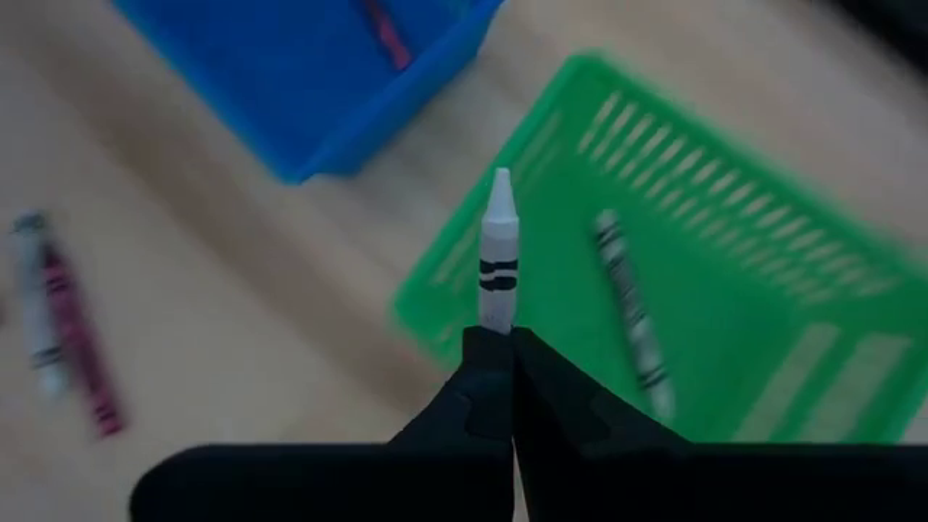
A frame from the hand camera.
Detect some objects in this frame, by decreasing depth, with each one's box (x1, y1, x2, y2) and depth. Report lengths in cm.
blue plastic bin: [113, 0, 503, 183]; 21.7 cm
red crayon: [364, 0, 412, 71]; 20.9 cm
red crayon: [44, 242, 123, 436]; 20.7 cm
green plastic basket: [396, 54, 928, 442]; 20.0 cm

